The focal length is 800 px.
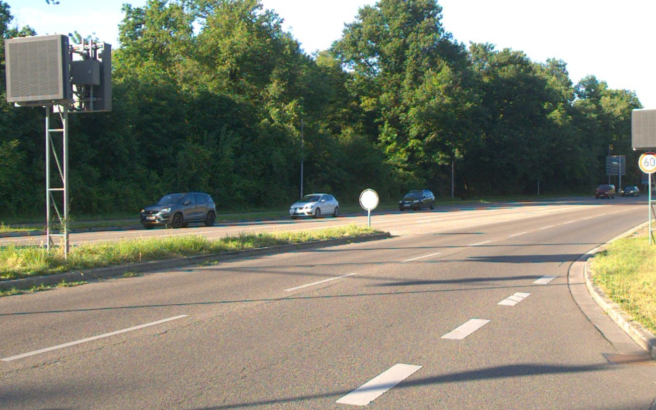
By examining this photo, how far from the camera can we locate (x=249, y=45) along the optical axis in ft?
207

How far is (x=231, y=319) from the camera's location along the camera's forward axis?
31.2 feet

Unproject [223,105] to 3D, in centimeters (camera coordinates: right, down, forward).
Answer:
(-776, -701, 5906)

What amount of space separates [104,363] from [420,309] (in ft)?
15.5

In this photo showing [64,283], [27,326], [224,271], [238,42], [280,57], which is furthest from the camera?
[280,57]

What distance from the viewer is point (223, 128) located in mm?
55295

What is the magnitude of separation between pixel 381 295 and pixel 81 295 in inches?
172

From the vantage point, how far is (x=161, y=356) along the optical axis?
7.42 m

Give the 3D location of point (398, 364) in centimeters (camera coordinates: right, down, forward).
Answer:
(64, 137, 729)

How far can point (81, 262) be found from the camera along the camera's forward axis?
13834mm

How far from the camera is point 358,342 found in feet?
27.3

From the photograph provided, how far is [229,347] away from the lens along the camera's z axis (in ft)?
26.0

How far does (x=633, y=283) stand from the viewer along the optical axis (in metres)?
12.7

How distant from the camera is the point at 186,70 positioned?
59.3m

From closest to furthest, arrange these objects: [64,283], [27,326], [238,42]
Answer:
[27,326]
[64,283]
[238,42]

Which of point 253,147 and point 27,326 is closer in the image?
point 27,326

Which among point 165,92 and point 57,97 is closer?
point 57,97

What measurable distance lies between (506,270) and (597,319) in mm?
5660

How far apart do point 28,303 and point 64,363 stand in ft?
12.7

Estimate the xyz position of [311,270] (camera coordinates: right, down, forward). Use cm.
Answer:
(-31, 118, 1518)

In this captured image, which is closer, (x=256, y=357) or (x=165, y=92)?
(x=256, y=357)

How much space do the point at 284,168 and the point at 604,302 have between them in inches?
1929

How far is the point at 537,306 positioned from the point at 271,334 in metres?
4.35
